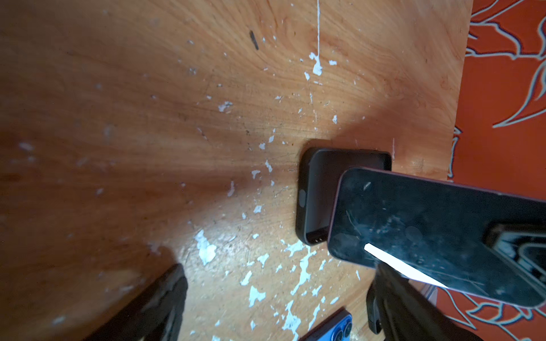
Gripper pointing at the phone at x=419, y=222 with under 5 cm of offset from its axis? Answer: No.
